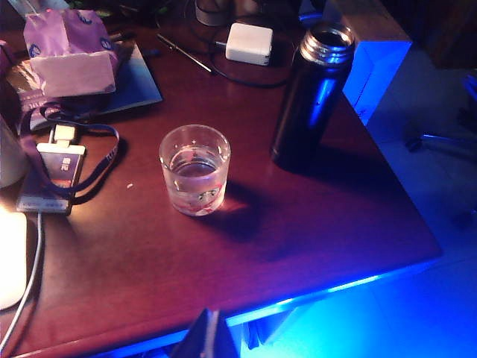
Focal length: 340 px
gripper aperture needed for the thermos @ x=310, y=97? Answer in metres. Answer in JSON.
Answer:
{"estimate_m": 0.060}
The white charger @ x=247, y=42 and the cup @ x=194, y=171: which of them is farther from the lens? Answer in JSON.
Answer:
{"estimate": "white charger"}
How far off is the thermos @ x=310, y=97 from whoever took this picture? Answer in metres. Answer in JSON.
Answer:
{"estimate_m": 0.378}
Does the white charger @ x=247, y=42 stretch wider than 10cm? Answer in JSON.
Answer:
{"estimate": false}
